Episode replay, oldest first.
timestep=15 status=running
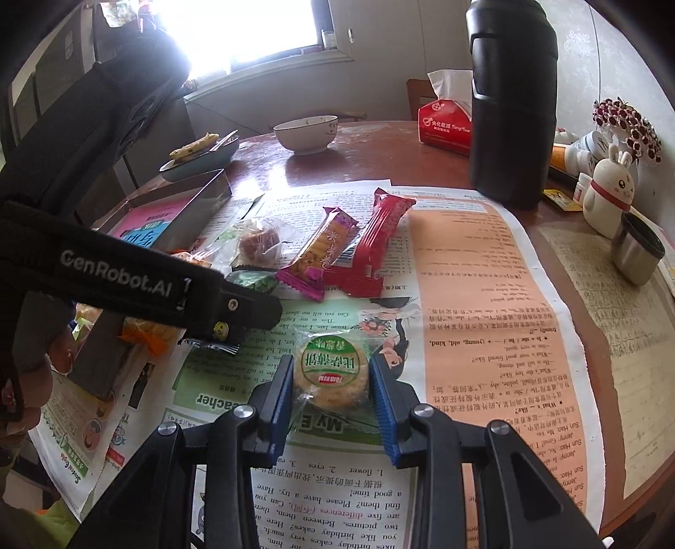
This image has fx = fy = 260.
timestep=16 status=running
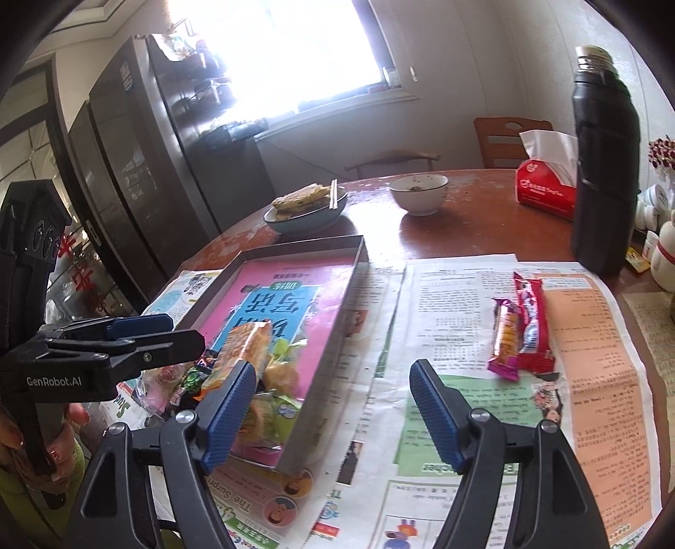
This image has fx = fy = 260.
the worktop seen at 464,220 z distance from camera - 39.1 centimetres
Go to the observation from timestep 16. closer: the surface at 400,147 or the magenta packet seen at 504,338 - the magenta packet seen at 504,338
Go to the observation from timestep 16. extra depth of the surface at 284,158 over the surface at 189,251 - 27.5 centimetres
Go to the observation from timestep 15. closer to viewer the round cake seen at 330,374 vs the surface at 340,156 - the round cake seen at 330,374
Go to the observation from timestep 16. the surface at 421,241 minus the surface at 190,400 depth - 17.9 centimetres
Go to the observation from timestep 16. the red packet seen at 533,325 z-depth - 17.6 centimetres
